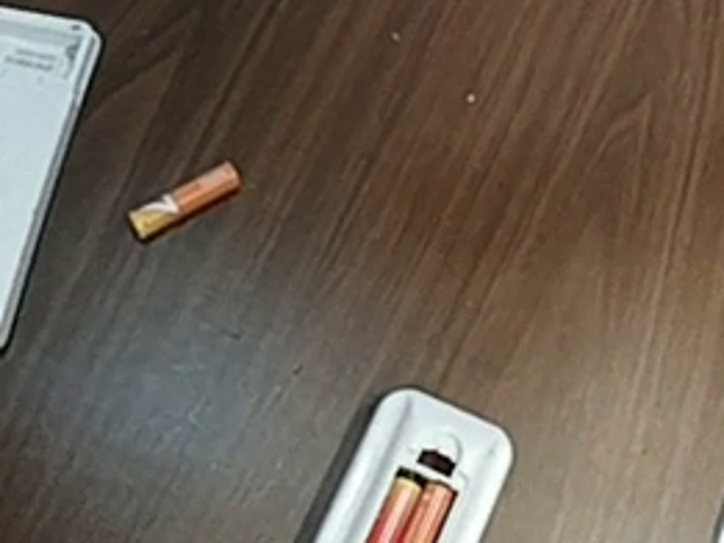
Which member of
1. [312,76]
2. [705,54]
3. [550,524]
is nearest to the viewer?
[550,524]

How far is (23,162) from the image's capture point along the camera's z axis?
1.057 feet

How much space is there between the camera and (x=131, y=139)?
0.351 meters

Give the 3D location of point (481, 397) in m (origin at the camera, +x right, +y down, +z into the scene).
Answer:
(0.043, 0.046, 0.333)

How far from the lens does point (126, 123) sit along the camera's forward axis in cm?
35.3

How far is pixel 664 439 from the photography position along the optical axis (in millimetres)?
336

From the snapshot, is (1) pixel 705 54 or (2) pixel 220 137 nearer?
(2) pixel 220 137

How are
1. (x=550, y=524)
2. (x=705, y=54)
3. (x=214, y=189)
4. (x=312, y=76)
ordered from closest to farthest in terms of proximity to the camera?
(x=550, y=524), (x=214, y=189), (x=312, y=76), (x=705, y=54)

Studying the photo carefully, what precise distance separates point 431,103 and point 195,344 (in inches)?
5.41

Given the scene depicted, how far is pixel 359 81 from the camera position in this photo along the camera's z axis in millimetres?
375

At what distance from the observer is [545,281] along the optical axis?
1.159 ft

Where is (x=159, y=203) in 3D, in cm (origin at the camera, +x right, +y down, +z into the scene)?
(-7.3, -2.4, 33.3)

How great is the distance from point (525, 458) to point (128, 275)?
6.15 inches

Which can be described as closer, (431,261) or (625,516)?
(625,516)

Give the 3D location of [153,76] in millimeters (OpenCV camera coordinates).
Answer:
(-84, -77, 363)

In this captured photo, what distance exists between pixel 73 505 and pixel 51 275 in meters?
0.083

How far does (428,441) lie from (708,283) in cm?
14.1

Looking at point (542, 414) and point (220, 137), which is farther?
point (220, 137)

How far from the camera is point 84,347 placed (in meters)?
0.319

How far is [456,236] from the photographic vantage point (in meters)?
0.355

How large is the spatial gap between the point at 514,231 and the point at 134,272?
0.145 metres

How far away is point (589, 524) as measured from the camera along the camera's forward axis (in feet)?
1.050

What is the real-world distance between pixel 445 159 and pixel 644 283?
0.094 meters
